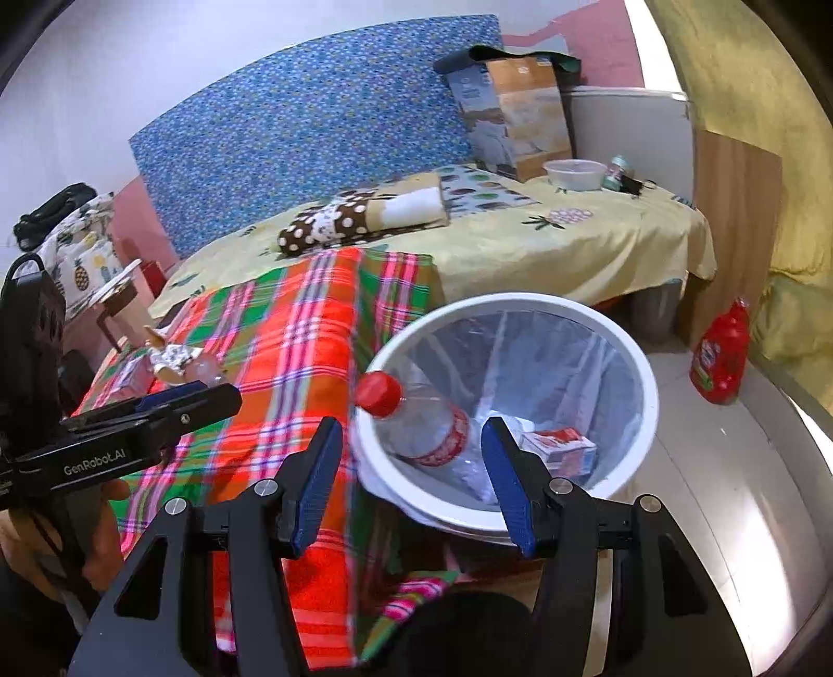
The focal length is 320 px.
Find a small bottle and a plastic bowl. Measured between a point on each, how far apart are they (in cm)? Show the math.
Small bottle: pixel (420, 426), depth ≈ 22.3 cm
Plastic bowl: pixel (571, 175), depth ≈ 82.4 cm
Gap in the image plane ≈ 79.5 cm
Depth gap = 82.4 − 22.3 = 60.1 cm
Total distance = √(gap in the image plane² + depth gap²) = √(79.5² + 60.1²) = 99.7 cm
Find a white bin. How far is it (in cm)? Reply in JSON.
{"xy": [547, 339], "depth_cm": 31.7}
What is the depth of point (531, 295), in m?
0.32
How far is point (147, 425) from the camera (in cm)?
9.8
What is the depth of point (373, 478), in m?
0.21
